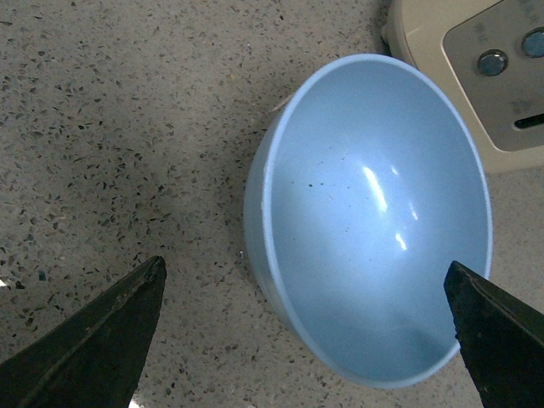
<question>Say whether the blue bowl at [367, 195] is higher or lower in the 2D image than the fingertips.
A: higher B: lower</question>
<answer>A: higher</answer>
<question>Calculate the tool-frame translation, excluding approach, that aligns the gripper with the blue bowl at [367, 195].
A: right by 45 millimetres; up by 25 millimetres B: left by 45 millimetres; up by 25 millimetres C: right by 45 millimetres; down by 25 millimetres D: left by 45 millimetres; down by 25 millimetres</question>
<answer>C: right by 45 millimetres; down by 25 millimetres</answer>
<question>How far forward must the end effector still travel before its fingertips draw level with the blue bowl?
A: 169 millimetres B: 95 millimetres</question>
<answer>B: 95 millimetres</answer>
